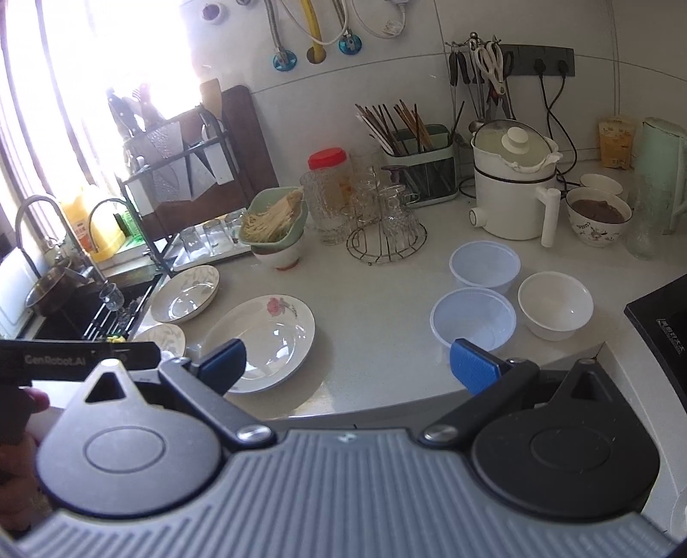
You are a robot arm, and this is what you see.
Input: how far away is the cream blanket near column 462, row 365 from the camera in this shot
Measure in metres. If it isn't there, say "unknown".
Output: unknown
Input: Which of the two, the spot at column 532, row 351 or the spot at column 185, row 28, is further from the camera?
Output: The spot at column 185, row 28
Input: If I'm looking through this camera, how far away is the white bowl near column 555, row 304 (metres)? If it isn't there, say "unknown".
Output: 0.417 m
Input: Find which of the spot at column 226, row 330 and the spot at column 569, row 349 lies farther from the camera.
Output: The spot at column 226, row 330
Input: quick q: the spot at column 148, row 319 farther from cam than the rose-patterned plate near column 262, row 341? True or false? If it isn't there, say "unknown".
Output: True
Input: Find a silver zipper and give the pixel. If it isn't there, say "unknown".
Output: unknown
